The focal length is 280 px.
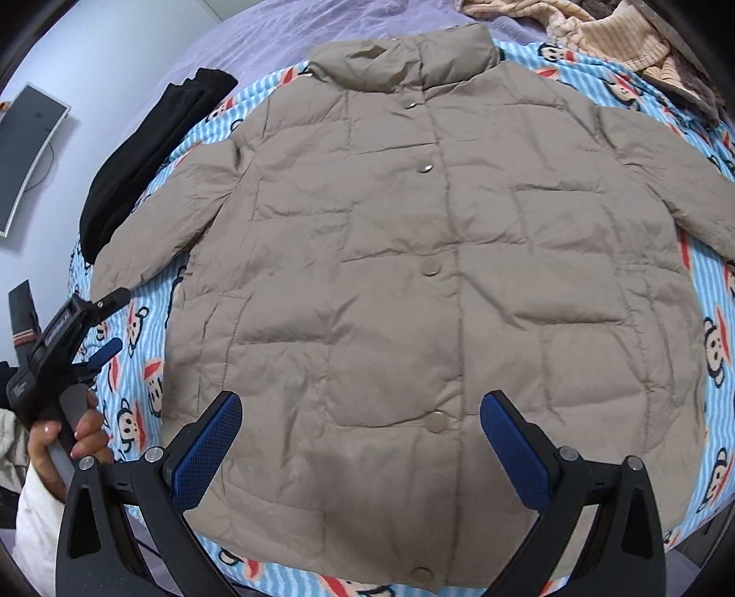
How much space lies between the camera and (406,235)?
0.657 feet

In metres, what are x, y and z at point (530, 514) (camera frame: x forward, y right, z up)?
(0.123, 0.110, -0.130)

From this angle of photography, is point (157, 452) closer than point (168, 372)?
Yes

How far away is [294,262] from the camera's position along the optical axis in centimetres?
22.4

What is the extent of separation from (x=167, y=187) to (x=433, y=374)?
41.4 cm

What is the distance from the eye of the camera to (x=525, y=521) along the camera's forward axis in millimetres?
122

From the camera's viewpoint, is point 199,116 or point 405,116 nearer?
point 405,116

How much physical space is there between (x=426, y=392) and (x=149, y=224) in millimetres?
412

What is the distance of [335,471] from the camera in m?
0.171

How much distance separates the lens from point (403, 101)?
243 millimetres

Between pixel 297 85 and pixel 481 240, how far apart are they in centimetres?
29.6

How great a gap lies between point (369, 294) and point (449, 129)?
19.0 cm

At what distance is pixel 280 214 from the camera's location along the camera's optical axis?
0.810 feet

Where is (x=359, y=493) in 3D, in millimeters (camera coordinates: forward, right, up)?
(163, -1, -121)

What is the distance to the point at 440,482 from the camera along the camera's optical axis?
150 millimetres

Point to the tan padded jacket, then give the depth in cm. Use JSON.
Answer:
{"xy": [414, 276], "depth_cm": 18.9}

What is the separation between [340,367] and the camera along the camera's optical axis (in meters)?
0.184

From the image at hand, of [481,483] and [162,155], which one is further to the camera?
[162,155]

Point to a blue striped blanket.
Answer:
(716, 349)
